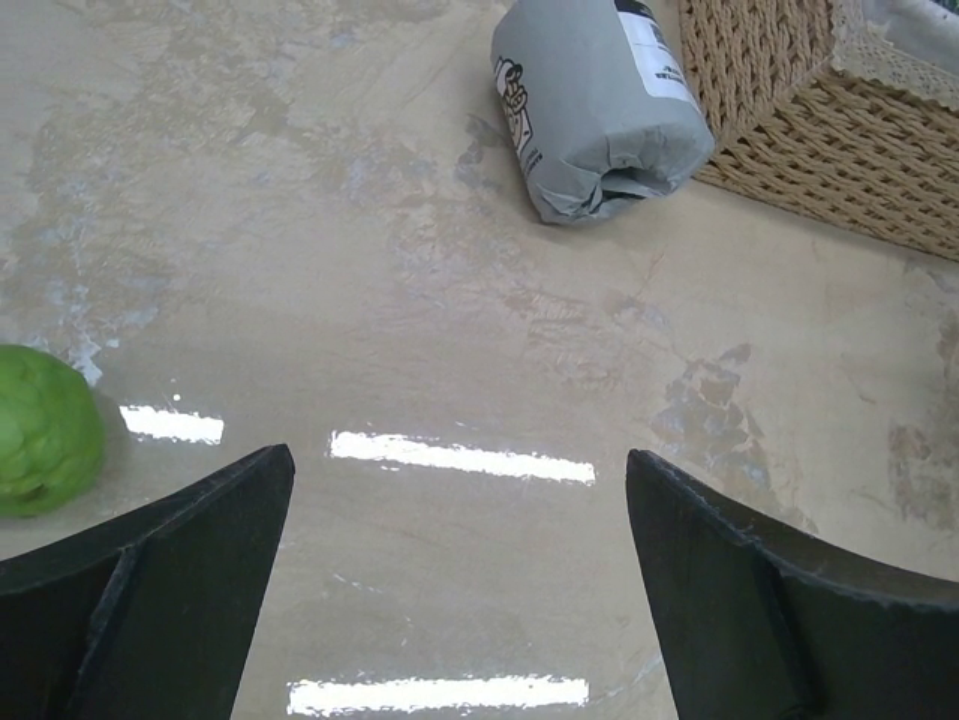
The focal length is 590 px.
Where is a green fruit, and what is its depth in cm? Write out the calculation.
Location: (51, 426)
Edge pixels: (52, 356), (52, 509)
Span in the image = 509 - 356 = 153 px
Actual span ≈ 6.2 cm
Depth = focal length * actual span / span in the image = 590 * 6.2 / 153 = 23.9 cm
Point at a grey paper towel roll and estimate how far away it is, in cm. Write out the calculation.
Location: (610, 134)
Edge pixels: (509, 127), (677, 67)
Span in the image = sqrt((677 - 509)^2 + (127 - 67)^2) = 178 px
Actual span ≈ 10.3 cm
Depth = focal length * actual span / span in the image = 590 * 10.3 / 178 = 34.1 cm
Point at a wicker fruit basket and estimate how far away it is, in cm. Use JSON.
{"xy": [836, 146], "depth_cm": 41.2}
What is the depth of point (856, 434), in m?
0.46
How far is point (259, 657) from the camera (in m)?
0.28
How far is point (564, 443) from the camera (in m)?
0.36
